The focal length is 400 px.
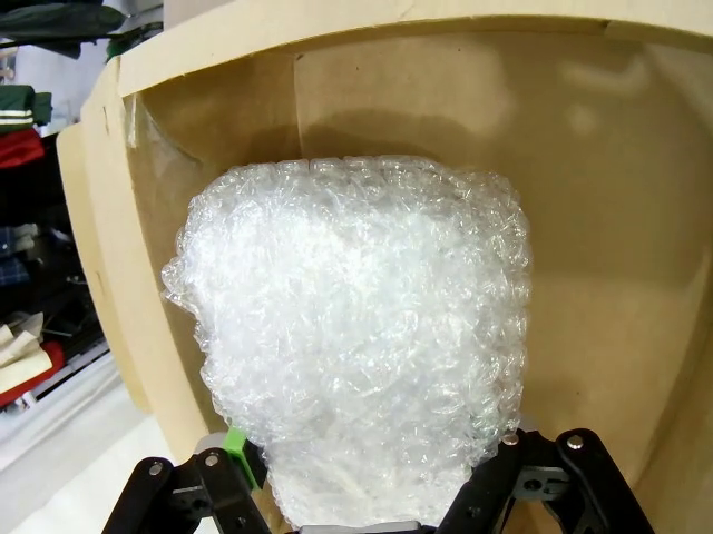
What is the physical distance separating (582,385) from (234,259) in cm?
15.5

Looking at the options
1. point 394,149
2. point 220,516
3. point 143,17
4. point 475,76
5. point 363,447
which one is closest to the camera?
point 220,516

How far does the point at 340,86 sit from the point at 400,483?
14.4 cm

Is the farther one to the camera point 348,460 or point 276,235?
point 348,460

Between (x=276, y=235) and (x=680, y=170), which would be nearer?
(x=276, y=235)

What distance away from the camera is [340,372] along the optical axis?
93mm

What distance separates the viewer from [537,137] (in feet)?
0.418

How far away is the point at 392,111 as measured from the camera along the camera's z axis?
14.6 cm

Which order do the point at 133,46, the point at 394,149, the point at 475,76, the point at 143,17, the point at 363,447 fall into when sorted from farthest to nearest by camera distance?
the point at 143,17, the point at 133,46, the point at 394,149, the point at 475,76, the point at 363,447

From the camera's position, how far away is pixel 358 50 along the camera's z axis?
0.140 m

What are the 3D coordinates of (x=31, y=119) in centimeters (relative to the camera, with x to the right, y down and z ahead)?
(-72.9, -34.3, 63.7)

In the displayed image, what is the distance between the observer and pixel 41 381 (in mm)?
967

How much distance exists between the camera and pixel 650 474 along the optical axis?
0.480 feet

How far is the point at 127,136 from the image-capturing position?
9.6 cm

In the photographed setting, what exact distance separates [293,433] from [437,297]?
0.054 meters

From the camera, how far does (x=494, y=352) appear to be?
0.307 ft

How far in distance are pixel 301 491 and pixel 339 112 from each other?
14.2 centimetres

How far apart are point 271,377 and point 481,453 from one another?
0.058m

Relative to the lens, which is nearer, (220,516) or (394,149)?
(220,516)

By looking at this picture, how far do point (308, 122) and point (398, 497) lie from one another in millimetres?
147

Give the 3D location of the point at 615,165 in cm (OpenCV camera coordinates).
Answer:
(9.0, -3.8, 11.9)

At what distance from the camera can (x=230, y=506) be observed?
0.081 m

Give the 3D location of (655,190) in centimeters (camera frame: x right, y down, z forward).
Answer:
(10.6, -3.0, 11.6)
